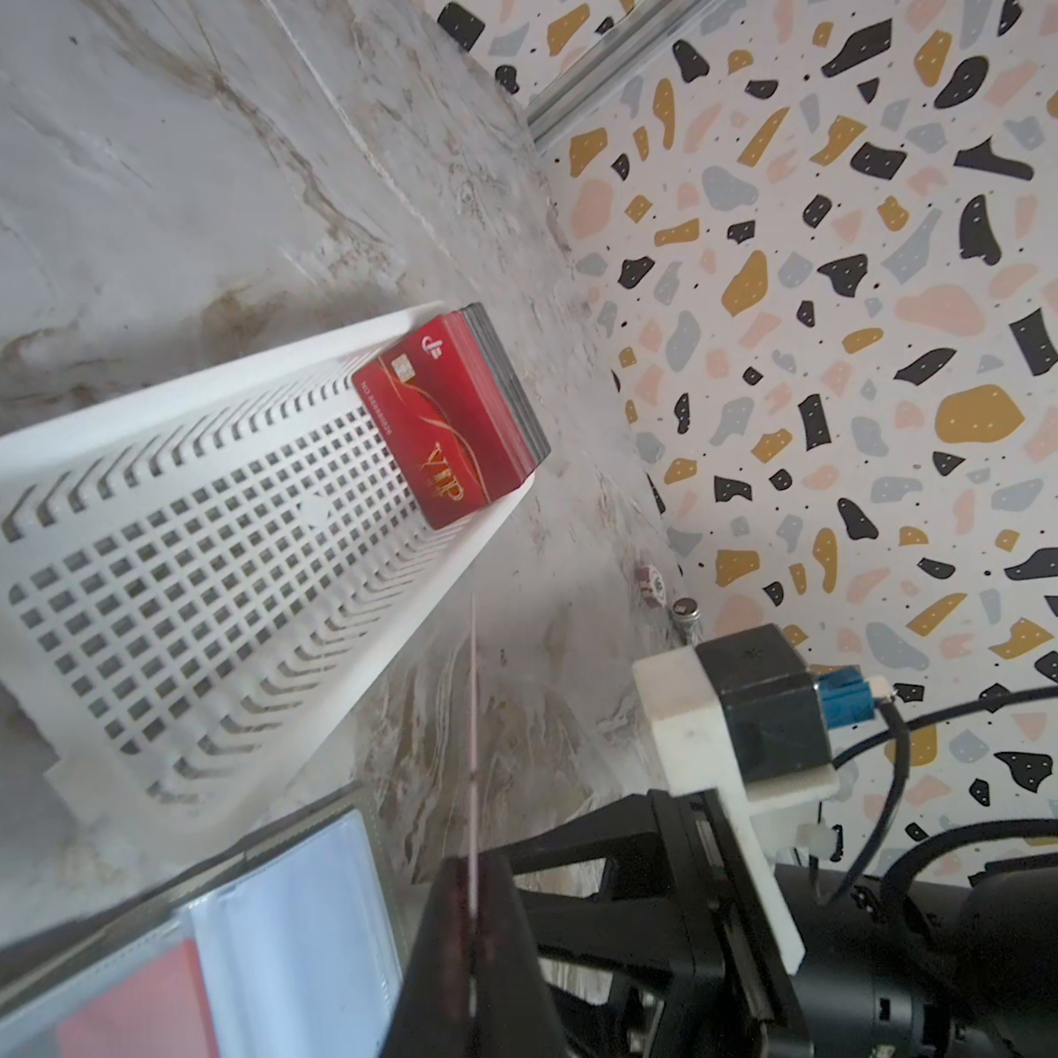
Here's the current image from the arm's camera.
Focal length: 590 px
[request] Tell me whether the red VIP credit card @ x=448, y=413 is left or right of the white basket @ x=183, y=560 in the image.
(1) left
(2) right
[reply] 2
[request] is the red VIP credit card @ x=448, y=413 narrow enough for a gripper opening of 0.05 meters?
(1) Yes
(2) No
[reply] 2
